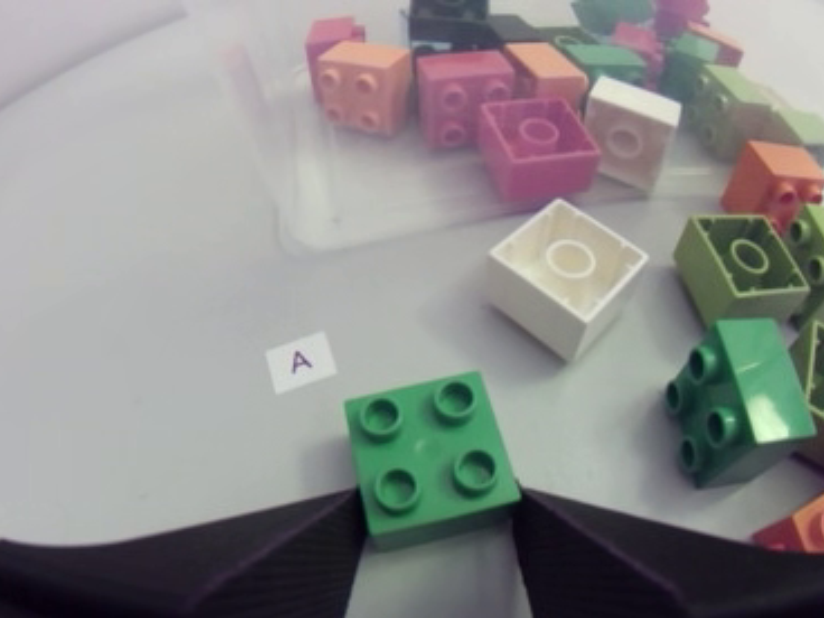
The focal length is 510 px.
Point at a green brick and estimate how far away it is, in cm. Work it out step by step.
Location: (426, 444)
Opposite edges: (358, 478), (501, 442)
Apparent size = sqrt((501 - 358)^2 + (478 - 442)^2) = 147 px
True size: about 3.0 cm
Distance = focal length * true size / apparent size = 510 * 3.0 / 147 = 10.4 cm
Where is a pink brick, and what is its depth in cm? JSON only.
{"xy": [536, 144], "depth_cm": 13.6}
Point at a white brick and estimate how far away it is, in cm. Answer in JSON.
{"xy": [565, 265], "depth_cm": 13.0}
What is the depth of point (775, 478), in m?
0.116
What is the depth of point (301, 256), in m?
0.159
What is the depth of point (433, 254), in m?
0.157
